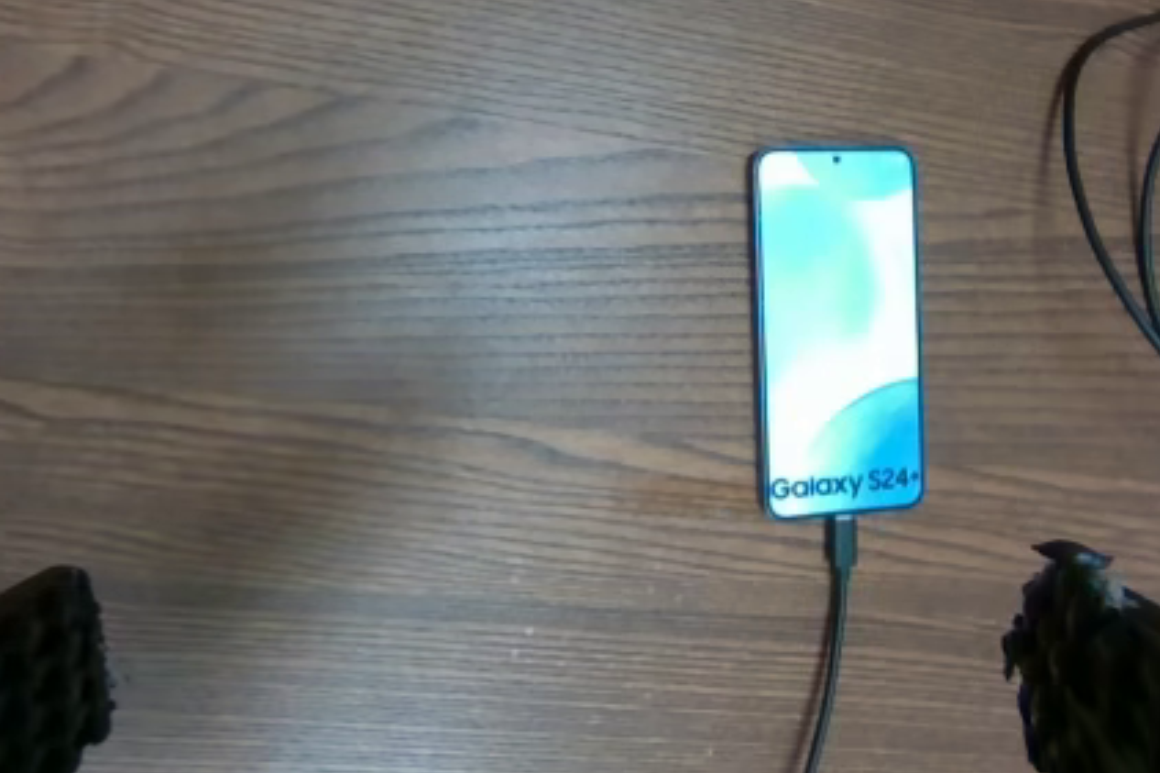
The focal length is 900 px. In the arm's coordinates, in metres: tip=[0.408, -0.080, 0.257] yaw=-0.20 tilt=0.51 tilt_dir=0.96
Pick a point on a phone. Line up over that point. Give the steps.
Phone: pixel (837, 193)
Going straight down, the gripper lands at: (383, 392)
Offset right in the picture: about 0.189 m
Offset up in the picture: about 0.083 m
Picture right, in the arm's axes = (cos(yaw), sin(yaw)) = (cos(-0.20), sin(-0.20)) = (0.980, -0.199)
Picture up, in the arm's axes = (-sin(yaw), cos(yaw)) = (0.199, 0.980)
Move = offset right * picture right + offset up * picture up = 0.189 * (0.980, -0.199) + 0.083 * (0.199, 0.980) = (0.202, 0.044) m
New position = tip + move = (0.408, -0.080) + (0.202, 0.044) = (0.610, -0.036) m
Length of the move = sqrt(0.202^2 + 0.044^2) = 0.207 m
Lined up before the move (within 0.02 m)? 0.207 >= 0.02, so no
